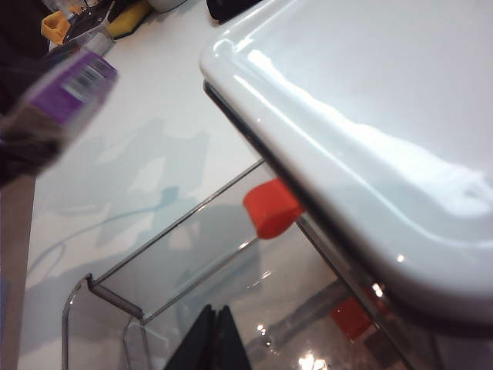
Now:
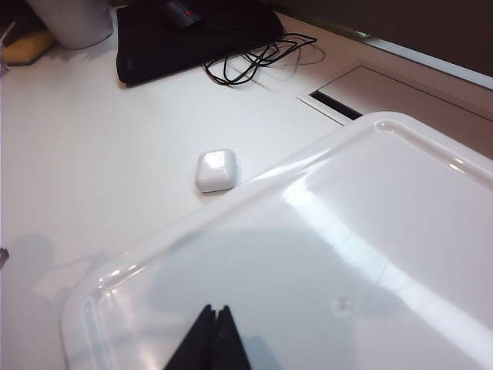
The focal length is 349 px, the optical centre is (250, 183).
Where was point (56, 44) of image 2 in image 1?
[151, 11]
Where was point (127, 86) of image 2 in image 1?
[219, 23]
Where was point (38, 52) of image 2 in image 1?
[137, 20]
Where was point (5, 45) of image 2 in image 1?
[110, 21]
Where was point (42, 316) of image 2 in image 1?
[175, 204]
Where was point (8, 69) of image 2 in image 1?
[115, 42]
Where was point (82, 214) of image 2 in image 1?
[195, 127]
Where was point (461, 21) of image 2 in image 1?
out of view
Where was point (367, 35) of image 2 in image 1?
out of view
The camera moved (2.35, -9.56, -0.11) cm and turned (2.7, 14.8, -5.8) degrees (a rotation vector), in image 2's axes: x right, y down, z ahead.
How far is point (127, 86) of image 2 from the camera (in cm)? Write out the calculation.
Match in image 1: (219, 23)
Lens distortion: small
Without the rotation = (219, 23) rotated by (-2.7, -14.8, 5.8) degrees = (142, 28)
Disparity in y = 28 - 86 = -58 px
Pixels from centre = 28 - 183 = -155 px
Depth = (focal length * move down - pixels from centre * move ahead) / disparity = (349 * (-9.56) - (-155) * (-0.11)) / (-58) = (-3336.44 - 17.05) / (-58) = -3353.49 / (-58) = 57.8 cm
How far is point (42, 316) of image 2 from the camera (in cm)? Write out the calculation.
Match in image 1: (175, 204)
Lens distortion: small
Without the rotation = (175, 204) rotated by (-2.7, -14.8, 5.8) degrees = (69, 210)
Disparity in y = 210 - 316 = -106 px
Pixels from centre = 210 - 183 = 27 px
Depth = (focal length * move down - pixels from centre * move ahead) / disparity = (349 * (-9.56) - 27 * (-0.11)) / (-106) = (-3336.44 - (-2.97)) / (-106) = -3333.47 / (-106) = 31.4 cm
